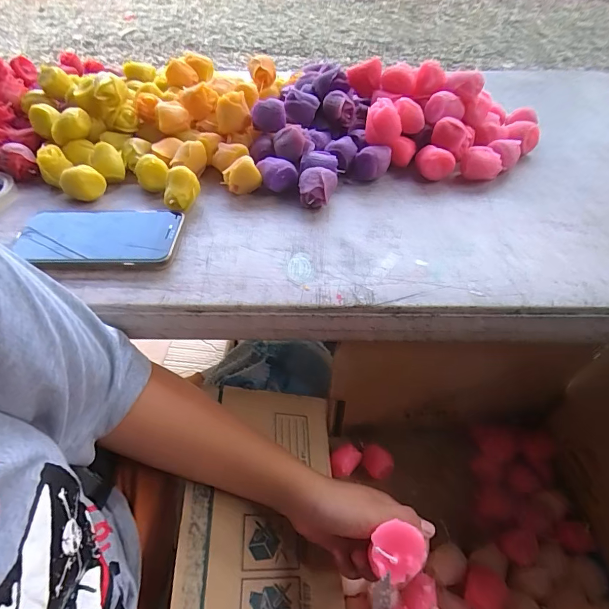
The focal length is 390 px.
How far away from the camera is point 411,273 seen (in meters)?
0.358

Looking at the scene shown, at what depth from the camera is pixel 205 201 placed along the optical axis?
43.5 centimetres

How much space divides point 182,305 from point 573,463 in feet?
1.637

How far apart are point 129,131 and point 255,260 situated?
265 millimetres

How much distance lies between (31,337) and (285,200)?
277mm

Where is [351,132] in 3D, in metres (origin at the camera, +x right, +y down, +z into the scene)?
(0.057, -0.207, 0.474)

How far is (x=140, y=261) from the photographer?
1.183 feet

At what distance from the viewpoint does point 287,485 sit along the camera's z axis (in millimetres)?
335

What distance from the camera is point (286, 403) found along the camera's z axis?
0.463 meters

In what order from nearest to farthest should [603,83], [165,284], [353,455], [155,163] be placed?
[165,284] → [155,163] → [353,455] → [603,83]

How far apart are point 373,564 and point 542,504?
29.7cm

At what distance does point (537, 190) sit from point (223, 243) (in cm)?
35.5

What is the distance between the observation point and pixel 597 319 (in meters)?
0.338

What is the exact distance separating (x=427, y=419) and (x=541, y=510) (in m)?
0.165

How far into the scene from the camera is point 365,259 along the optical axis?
0.373 meters

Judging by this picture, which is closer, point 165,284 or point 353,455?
point 165,284

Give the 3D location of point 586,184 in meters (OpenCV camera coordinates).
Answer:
(0.326, -0.139, 0.454)

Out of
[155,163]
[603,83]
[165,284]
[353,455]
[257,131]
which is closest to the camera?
[165,284]

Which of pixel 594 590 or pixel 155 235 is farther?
pixel 594 590

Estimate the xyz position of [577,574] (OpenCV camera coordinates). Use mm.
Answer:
(310, 307, 447)

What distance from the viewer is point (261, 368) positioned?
0.455m

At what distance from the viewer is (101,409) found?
319 millimetres

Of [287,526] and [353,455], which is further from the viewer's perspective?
[353,455]
